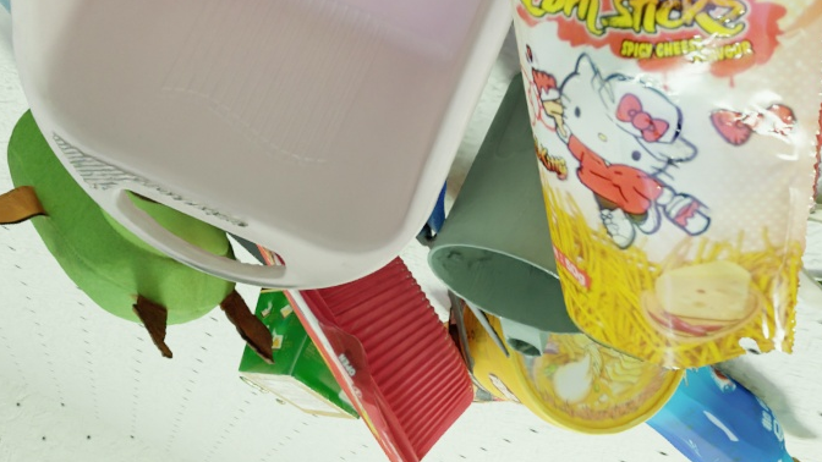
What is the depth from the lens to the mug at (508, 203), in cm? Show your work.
Opposite edges: (513, 77), (570, 335)
True size across the line of sight ≈ 12.8 cm
Apparent size = sqrt((570 - 513)^2 + (335 - 77)^2) = 264 px
Focal length ≈ 1120 px
Depth = focal length * true size / apparent size = 1120 * 12.8 / 264 = 54.3 cm
